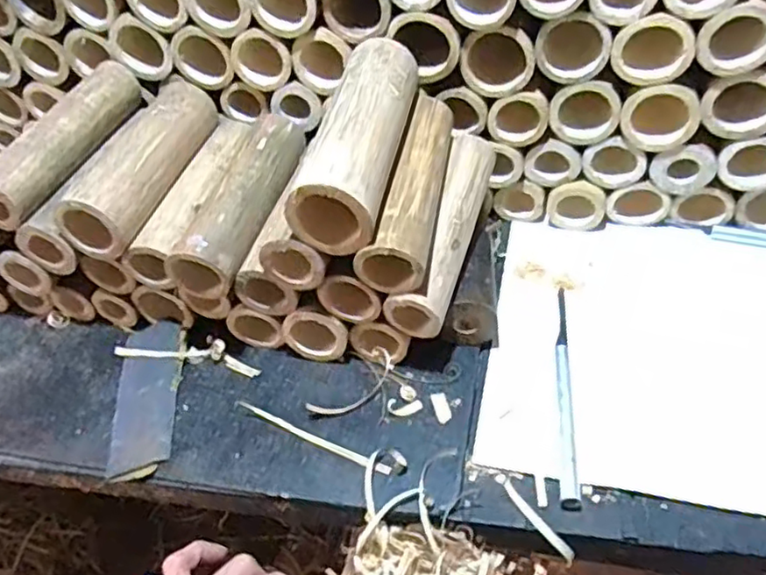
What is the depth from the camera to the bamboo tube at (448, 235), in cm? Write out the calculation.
Edges: (479, 137), (405, 334)
True size across the line of sight ~ 16.6 cm
Size in the image = sqrt((479 - 405)**2 + (334 - 137)**2) = 210 px
Focal length ~ 650 px
Distance = focal length * true size / size in the image = 650 * 16.6 / 210 = 51.4 cm
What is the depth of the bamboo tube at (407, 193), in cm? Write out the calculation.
Edges: (450, 110), (378, 292)
True size across the line of sight ~ 14.8 cm
Size in the image = sqrt((450 - 378)**2 + (292 - 110)**2) = 196 px
Distance = focal length * true size / size in the image = 650 * 14.8 / 196 = 49.1 cm
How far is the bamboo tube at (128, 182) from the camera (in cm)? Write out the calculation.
Edges: (194, 86), (74, 248)
True size across the line of sight ~ 16.8 cm
Size in the image = sqrt((194 - 74)**2 + (248 - 86)**2) = 202 px
Distance = focal length * true size / size in the image = 650 * 16.8 / 202 = 54.1 cm
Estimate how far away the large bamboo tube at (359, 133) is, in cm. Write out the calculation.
Edges: (385, 37), (322, 252)
True size across the line of sight ~ 16.3 cm
Size in the image = sqrt((385 - 322)**2 + (252 - 37)**2) = 224 px
Distance = focal length * true size / size in the image = 650 * 16.3 / 224 = 47.3 cm
